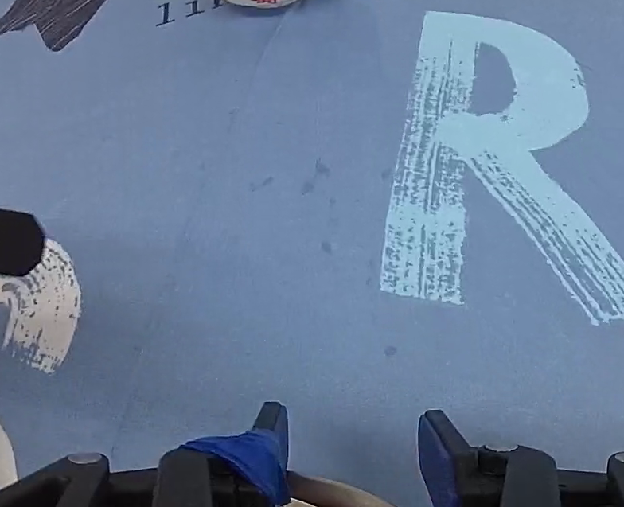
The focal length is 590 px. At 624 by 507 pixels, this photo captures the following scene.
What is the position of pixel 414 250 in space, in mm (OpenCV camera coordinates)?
(43, -1, 249)

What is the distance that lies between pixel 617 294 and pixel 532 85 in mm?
132

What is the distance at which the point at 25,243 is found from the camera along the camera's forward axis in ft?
0.52

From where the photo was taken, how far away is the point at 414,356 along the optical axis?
22.2 centimetres

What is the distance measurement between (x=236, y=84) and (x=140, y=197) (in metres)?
0.09

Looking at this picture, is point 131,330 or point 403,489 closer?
point 403,489

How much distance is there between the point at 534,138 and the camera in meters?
0.27

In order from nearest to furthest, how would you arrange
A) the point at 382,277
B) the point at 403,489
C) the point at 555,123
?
the point at 403,489, the point at 382,277, the point at 555,123

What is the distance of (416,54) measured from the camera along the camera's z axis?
32.5 centimetres

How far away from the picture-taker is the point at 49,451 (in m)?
0.23

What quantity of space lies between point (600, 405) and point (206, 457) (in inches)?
6.30

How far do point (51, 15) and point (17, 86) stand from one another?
101mm

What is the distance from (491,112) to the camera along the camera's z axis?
0.29 m

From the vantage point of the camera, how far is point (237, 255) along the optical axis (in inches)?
10.43

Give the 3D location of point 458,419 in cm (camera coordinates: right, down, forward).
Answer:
(5.2, 6.0, 20.4)

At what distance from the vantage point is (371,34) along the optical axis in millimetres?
344

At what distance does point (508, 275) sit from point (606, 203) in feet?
0.20

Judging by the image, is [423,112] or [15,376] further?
[423,112]

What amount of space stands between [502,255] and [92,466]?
193 millimetres

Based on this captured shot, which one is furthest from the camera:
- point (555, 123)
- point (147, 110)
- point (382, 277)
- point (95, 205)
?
point (147, 110)

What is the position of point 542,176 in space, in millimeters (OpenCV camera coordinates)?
(106, -37, 259)

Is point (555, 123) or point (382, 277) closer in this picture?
point (382, 277)

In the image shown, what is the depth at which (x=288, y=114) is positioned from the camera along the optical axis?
31.4 centimetres
